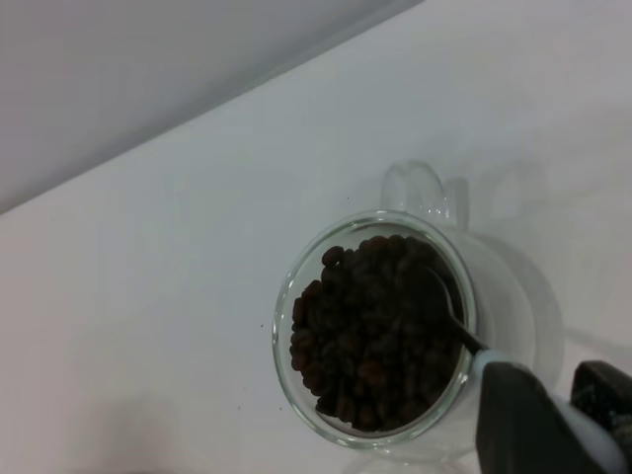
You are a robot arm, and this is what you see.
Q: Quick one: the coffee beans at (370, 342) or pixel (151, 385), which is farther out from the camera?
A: pixel (151, 385)
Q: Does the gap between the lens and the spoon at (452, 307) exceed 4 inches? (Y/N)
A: Y
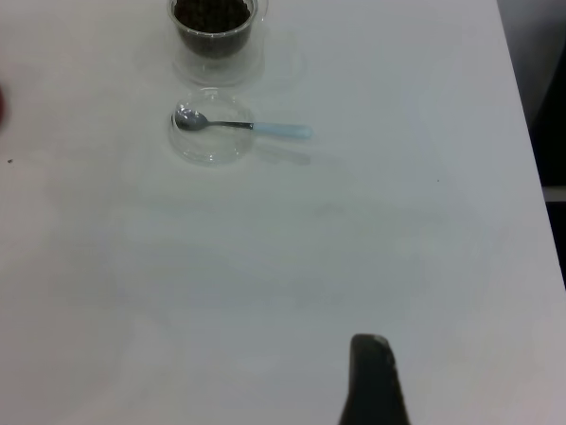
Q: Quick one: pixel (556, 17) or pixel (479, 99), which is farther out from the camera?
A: pixel (556, 17)
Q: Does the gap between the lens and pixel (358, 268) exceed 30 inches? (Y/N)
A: N
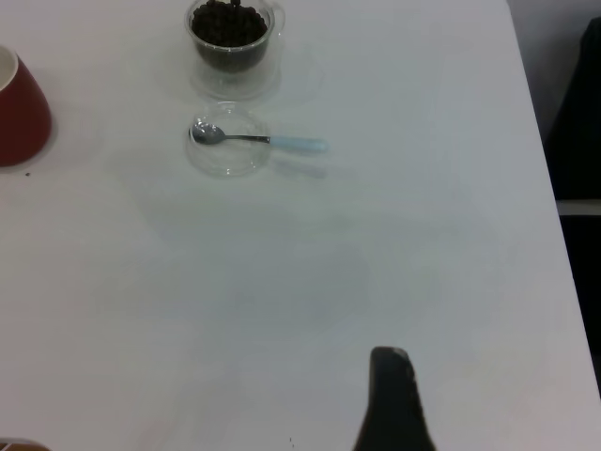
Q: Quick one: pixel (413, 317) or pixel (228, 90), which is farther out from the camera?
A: pixel (228, 90)
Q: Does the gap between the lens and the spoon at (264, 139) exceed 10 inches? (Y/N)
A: Y
